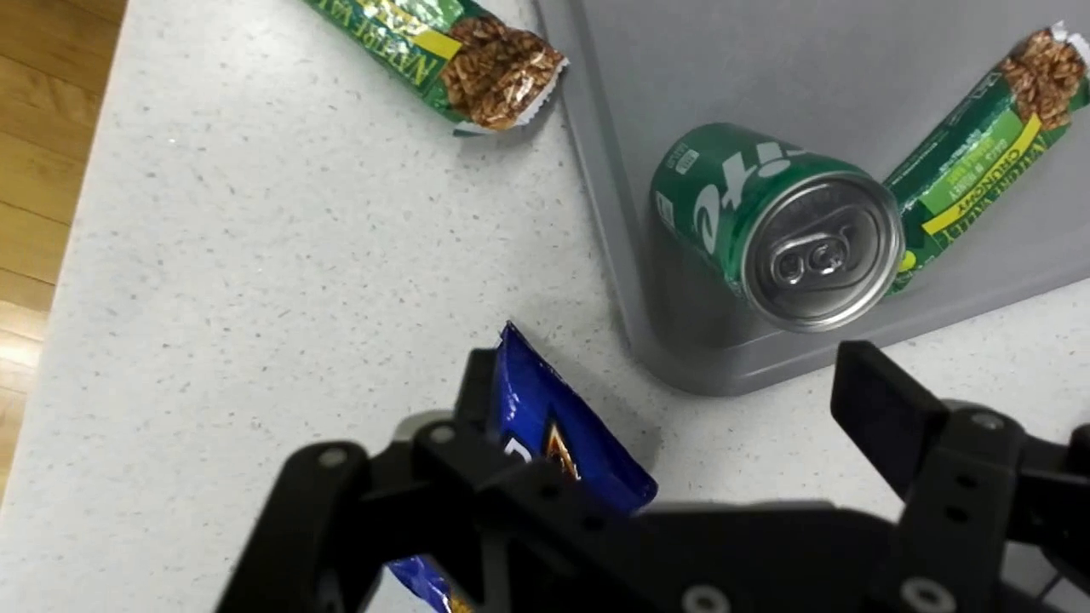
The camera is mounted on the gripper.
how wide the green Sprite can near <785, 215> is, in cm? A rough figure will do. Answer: Looks like 5 cm.
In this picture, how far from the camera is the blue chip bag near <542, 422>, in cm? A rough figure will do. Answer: Somewhere near 29 cm.
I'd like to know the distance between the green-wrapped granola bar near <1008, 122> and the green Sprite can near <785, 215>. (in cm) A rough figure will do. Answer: Close to 16 cm.
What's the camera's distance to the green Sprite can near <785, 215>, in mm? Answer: Maybe 191 mm.
